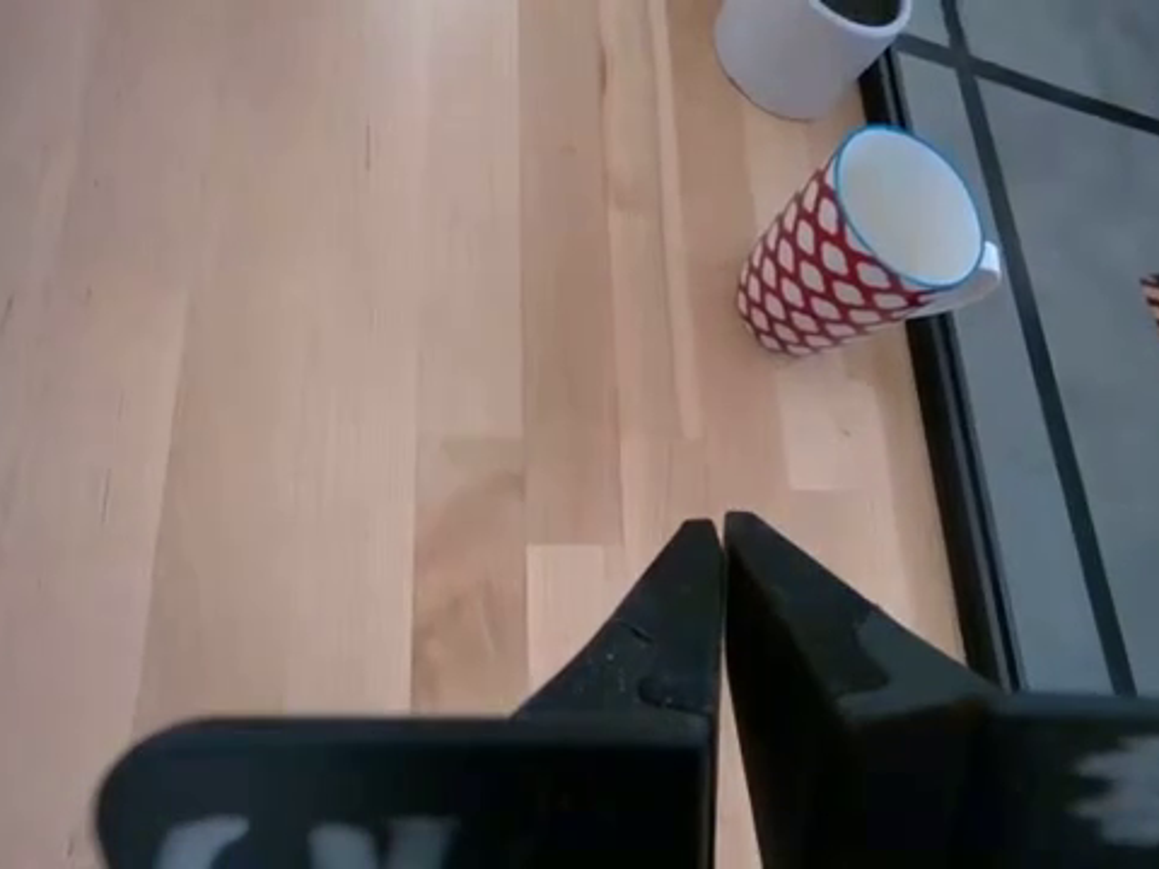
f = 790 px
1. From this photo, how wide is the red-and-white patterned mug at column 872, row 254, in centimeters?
I'd put it at 7.6 centimeters.
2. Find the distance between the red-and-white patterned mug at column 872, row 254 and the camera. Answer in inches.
Estimated at 13.0 inches.
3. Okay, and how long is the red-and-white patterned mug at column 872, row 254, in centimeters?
Roughly 12.3 centimeters at its longest.
